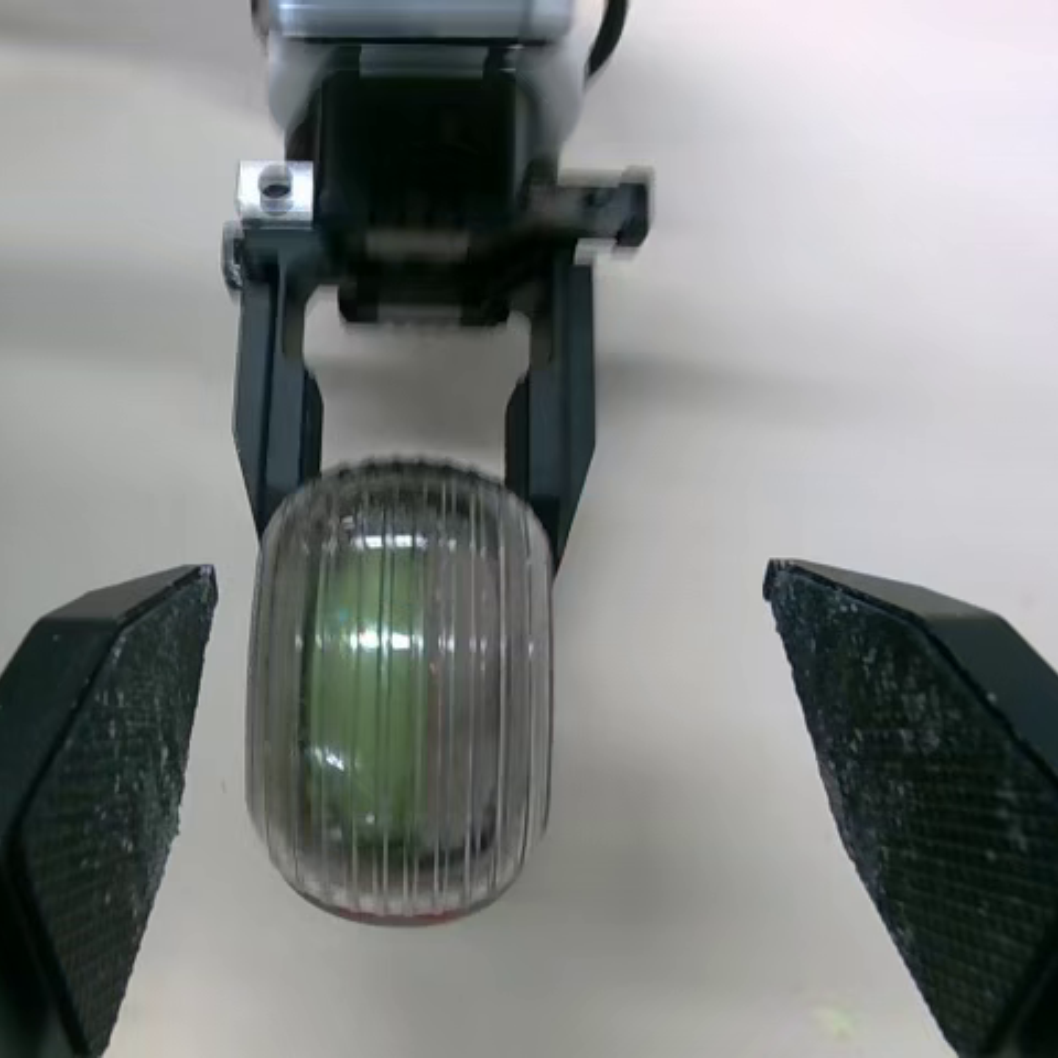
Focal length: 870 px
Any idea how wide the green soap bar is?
Around 1.7 cm, I'd say.

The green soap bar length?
4.3 cm, roughly.

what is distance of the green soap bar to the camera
I'd say 12.5 cm.

